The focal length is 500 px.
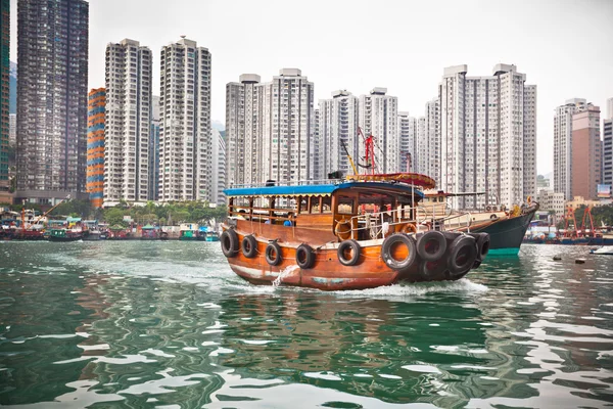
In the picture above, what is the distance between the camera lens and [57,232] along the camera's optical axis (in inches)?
2539

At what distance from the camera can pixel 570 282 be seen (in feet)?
55.6

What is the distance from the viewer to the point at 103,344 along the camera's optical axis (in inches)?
282

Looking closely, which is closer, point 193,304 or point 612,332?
point 612,332

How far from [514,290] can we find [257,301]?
297 inches

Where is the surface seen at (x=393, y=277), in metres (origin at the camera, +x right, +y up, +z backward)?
(2.11, -1.77, -12.05)

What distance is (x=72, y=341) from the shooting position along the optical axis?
7355mm

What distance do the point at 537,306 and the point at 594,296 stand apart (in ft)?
10.6

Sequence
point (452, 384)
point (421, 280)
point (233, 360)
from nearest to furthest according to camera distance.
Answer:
point (452, 384), point (233, 360), point (421, 280)

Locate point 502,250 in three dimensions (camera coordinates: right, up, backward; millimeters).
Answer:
(13556, -3150, -34500)

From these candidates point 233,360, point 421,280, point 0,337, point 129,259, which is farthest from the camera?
point 129,259

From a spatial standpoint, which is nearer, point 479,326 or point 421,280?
point 479,326

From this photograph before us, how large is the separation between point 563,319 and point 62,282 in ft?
45.6

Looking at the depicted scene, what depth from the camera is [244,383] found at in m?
5.37

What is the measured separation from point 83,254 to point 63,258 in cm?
505

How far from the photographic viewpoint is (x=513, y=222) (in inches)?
1337

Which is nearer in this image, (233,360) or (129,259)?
(233,360)

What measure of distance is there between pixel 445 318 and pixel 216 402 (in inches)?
225

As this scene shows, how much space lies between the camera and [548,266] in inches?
1011

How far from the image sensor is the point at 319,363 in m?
6.16

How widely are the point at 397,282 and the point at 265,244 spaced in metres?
4.44

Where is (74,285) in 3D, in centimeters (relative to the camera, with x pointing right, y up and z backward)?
(-689, -241, -1477)

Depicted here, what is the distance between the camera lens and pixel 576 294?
13.5m
